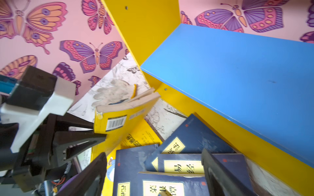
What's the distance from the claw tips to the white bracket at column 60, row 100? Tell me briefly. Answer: The distance from the fingertips to the white bracket at column 60, row 100 is 11.5 cm.
